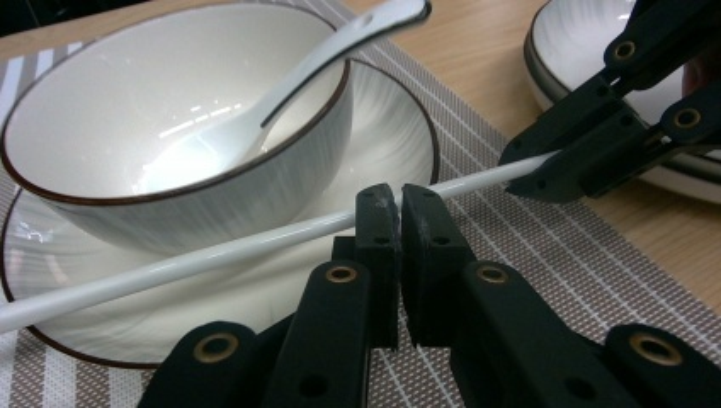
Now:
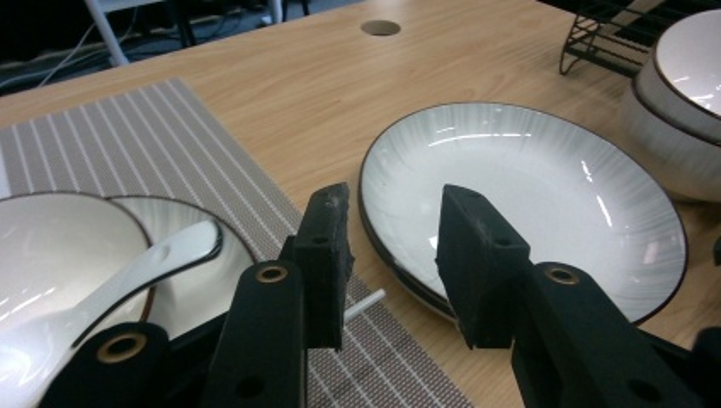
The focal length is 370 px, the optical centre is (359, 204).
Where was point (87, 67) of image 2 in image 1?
hidden
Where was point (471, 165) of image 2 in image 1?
hidden
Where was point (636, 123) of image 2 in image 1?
out of view
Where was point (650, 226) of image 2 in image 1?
out of view
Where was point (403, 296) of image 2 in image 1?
hidden
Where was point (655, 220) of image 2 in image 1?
out of view
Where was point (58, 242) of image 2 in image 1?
[238, 55]
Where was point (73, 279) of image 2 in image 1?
[246, 98]
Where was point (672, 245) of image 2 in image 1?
out of view
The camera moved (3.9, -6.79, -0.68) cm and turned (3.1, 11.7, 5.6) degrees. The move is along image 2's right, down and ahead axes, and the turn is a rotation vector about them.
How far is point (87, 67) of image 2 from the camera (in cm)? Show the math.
Match in image 1: hidden, so can't triangulate
Depth: about 156.6 cm
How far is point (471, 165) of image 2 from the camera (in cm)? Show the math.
Match in image 1: hidden, so can't triangulate
Depth: about 26.4 cm
